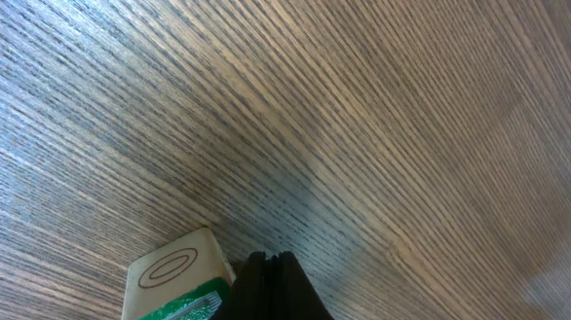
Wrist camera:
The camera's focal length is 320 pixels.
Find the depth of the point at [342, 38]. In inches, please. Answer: Roughly 4.4 in.
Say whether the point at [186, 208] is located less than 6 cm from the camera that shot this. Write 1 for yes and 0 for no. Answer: 0
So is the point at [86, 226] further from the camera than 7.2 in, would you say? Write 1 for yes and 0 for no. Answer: 0
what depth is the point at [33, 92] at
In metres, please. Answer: It's 0.084 m away.
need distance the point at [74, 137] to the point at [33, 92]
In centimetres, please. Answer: My estimate is 1.6 cm.
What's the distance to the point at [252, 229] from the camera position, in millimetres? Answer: Somewhere near 121 mm.
